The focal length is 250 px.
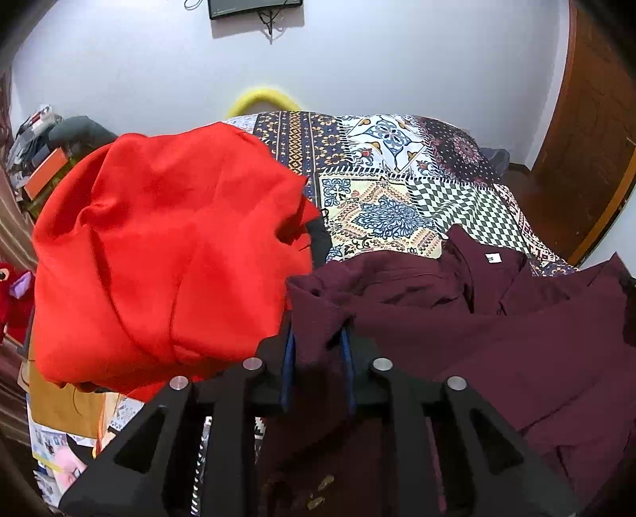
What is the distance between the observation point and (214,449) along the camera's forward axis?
0.135 ft

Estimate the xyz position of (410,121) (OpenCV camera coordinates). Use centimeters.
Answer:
(22.0, -32.7, 49.6)

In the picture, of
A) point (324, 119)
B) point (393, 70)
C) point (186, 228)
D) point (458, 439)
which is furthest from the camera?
point (393, 70)

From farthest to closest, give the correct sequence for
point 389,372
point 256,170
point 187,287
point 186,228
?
1. point 256,170
2. point 186,228
3. point 187,287
4. point 389,372

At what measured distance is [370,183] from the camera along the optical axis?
40.5 cm

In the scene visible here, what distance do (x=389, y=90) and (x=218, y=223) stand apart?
1.31 meters

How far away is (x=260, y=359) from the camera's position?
3.06 inches

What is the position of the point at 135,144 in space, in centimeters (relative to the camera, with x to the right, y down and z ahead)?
(-13.6, -8.3, 12.9)

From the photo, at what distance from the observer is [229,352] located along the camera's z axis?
0.300 ft

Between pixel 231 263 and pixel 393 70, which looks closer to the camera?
pixel 231 263

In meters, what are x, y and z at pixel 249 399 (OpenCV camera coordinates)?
(-0.021, 0.043, 0.063)

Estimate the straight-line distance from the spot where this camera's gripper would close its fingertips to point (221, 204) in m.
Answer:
0.09

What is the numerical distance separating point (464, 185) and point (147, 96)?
137.3cm

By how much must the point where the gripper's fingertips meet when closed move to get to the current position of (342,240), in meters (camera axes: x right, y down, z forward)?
(0.031, -0.056, 0.182)

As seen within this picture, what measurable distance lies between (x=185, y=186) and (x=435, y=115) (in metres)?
1.50

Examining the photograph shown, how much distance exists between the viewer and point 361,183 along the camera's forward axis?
1.320 feet

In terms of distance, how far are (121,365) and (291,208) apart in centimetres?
12.9

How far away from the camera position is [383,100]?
1.08 metres

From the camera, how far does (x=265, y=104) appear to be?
997 mm

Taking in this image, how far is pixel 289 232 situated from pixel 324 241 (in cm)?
15.9

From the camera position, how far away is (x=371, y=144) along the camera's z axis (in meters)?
0.43

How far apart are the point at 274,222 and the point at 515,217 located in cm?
54.8

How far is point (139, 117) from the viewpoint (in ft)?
2.81

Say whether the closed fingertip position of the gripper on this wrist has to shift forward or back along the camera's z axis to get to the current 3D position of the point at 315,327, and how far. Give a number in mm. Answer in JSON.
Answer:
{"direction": "back", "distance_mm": 31}

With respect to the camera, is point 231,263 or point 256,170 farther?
point 256,170

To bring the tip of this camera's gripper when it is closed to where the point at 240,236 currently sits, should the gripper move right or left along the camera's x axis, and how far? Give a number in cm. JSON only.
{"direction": "left", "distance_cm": 4.0}

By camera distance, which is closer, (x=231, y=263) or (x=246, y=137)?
(x=231, y=263)
